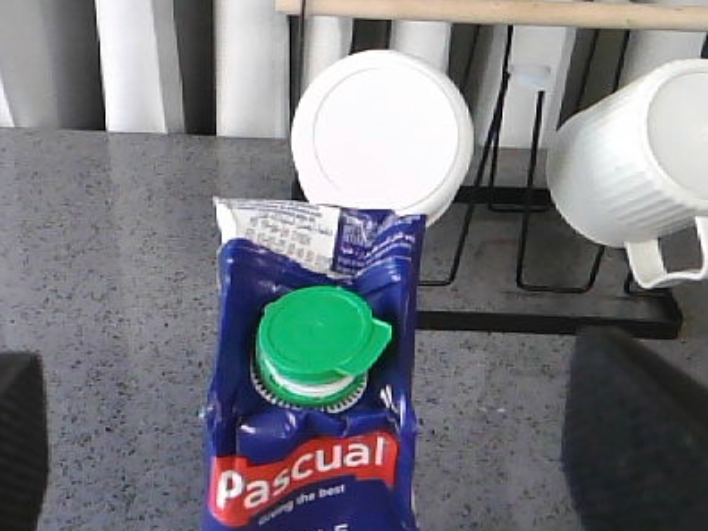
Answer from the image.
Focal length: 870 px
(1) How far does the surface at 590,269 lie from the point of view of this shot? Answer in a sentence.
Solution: Looking through the camera, the surface at 590,269 is about 558 millimetres away.
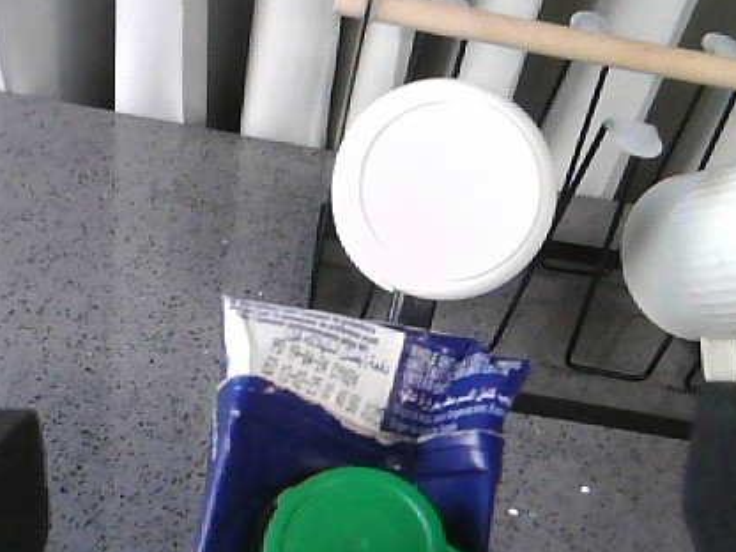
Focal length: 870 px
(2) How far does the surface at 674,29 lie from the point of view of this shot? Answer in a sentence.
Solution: Looking through the camera, the surface at 674,29 is about 497 millimetres away.
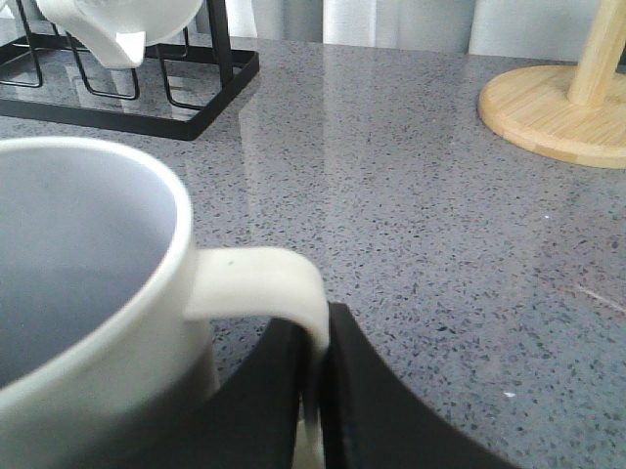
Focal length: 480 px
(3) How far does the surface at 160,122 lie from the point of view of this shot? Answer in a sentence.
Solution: Looking through the camera, the surface at 160,122 is about 317 millimetres away.
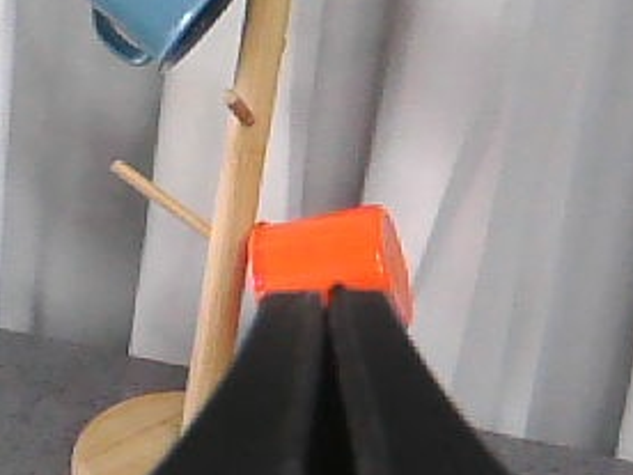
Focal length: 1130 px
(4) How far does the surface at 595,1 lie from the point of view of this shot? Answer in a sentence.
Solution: Looking through the camera, the surface at 595,1 is about 622 millimetres away.
